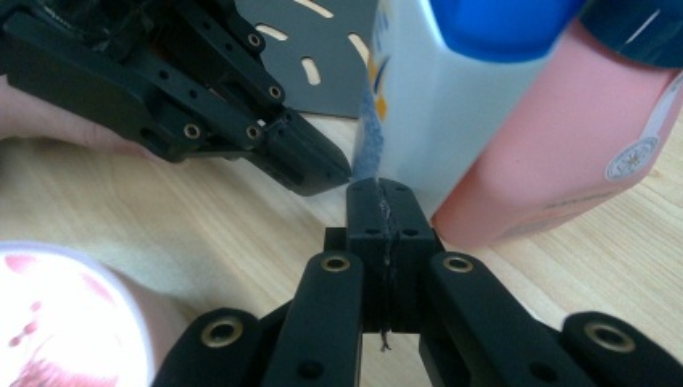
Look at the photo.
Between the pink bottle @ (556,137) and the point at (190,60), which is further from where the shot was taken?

The point at (190,60)

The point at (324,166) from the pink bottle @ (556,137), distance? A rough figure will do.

~0.09 meters

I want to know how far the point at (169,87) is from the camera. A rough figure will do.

~0.11 meters

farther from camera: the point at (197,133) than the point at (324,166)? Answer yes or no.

No

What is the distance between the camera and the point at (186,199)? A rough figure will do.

~0.19 meters

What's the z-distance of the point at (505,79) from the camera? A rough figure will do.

~0.08 meters

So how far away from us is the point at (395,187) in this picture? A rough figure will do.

~0.10 meters

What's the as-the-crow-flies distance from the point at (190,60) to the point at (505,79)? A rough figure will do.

~0.12 meters

